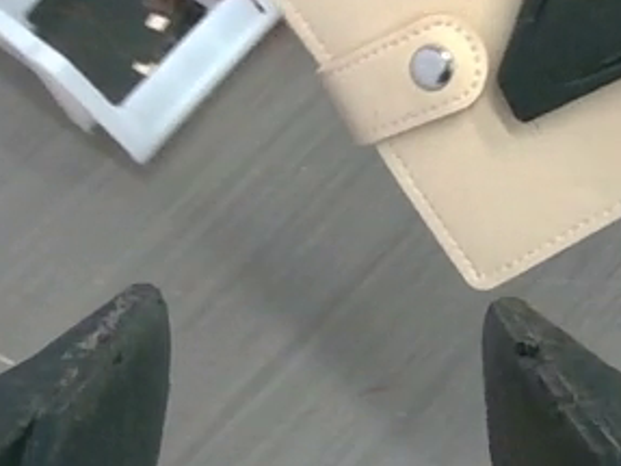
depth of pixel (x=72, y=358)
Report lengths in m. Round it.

0.11

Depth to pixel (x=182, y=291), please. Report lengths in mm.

478

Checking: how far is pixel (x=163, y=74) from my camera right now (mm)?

476

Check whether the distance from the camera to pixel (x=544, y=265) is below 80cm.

yes

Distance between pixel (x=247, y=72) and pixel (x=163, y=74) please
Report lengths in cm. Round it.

6

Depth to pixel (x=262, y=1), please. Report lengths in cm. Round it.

49

